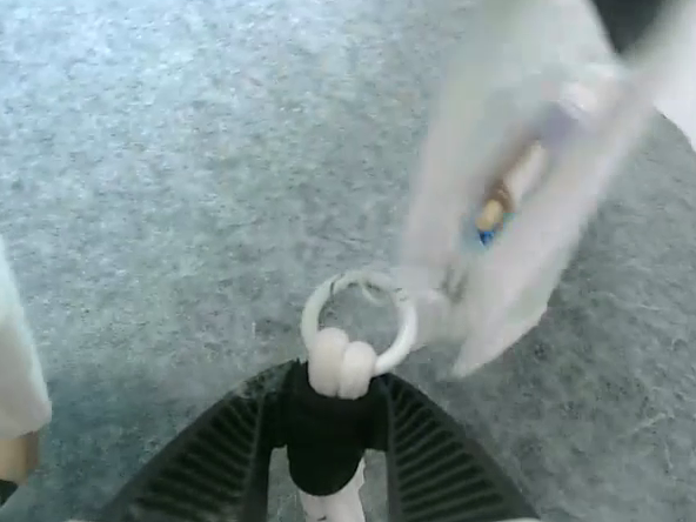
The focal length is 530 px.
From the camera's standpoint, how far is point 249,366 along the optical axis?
25.0 cm

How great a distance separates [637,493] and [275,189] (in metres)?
0.255

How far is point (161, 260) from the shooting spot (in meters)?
0.270

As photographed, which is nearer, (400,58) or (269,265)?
(269,265)

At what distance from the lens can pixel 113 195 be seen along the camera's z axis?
0.284 meters

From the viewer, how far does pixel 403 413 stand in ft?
0.358

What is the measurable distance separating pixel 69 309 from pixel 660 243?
0.380 m

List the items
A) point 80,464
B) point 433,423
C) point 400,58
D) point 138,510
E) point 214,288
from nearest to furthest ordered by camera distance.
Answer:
point 138,510 → point 433,423 → point 80,464 → point 214,288 → point 400,58

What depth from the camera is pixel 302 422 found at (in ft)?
0.373

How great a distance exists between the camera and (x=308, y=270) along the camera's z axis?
0.289 meters

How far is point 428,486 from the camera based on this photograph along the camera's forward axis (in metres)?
0.089

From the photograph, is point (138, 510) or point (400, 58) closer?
point (138, 510)

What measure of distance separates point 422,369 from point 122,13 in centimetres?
30.8

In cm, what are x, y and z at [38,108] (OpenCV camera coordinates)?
(-17.3, -8.5, 30.4)

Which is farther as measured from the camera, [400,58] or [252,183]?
[400,58]

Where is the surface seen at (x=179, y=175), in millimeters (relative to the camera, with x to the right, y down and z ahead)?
(-94, -48, 302)

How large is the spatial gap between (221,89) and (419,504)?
0.318m

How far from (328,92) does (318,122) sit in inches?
1.36

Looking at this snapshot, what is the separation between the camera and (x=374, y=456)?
0.223m

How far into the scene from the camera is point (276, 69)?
37.5 cm

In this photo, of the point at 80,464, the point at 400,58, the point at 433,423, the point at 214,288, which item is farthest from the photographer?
the point at 400,58

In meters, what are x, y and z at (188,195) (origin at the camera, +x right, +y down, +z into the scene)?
(-0.087, -0.036, 0.296)

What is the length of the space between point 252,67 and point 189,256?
16.3 centimetres
